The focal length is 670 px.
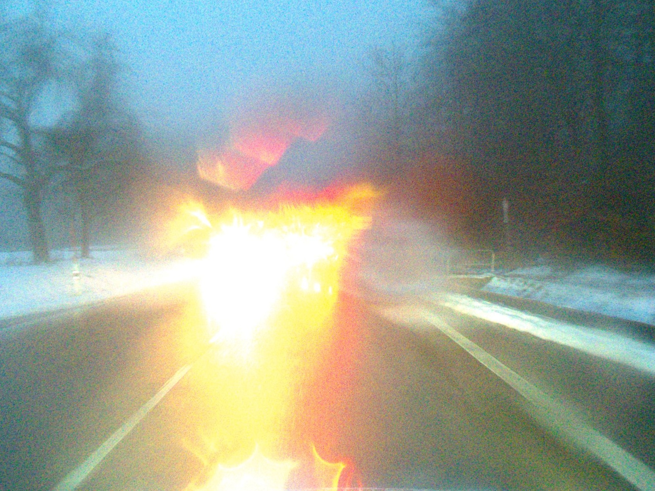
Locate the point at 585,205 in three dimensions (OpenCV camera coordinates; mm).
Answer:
(8890, -1321, 23068)

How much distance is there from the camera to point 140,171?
112ft

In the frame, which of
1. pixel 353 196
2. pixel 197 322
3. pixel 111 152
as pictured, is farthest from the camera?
pixel 353 196

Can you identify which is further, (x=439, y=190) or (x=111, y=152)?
(x=439, y=190)

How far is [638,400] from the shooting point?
677cm

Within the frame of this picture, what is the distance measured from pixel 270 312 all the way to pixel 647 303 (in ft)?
30.0

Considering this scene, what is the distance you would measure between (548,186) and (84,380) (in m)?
19.0

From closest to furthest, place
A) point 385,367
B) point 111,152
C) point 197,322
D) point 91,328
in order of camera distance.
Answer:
point 385,367 < point 91,328 < point 197,322 < point 111,152

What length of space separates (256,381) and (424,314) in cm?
751

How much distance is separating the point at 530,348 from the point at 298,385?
13.4 feet

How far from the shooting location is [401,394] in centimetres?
683

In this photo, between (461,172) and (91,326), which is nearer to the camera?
(91,326)

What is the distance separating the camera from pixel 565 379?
7699mm

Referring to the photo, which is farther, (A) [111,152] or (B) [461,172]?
(B) [461,172]

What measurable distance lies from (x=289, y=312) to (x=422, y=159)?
2363cm

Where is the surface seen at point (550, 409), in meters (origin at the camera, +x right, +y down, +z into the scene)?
(2.08, 1.46, 6.28)

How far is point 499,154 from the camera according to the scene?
23.9 meters

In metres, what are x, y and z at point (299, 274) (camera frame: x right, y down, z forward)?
(-1.38, 1.39, 32.96)

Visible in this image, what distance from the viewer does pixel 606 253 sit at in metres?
20.2

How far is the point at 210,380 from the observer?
7581 millimetres

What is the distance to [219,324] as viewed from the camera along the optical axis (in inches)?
508

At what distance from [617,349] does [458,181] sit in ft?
88.8

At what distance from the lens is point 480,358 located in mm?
9046
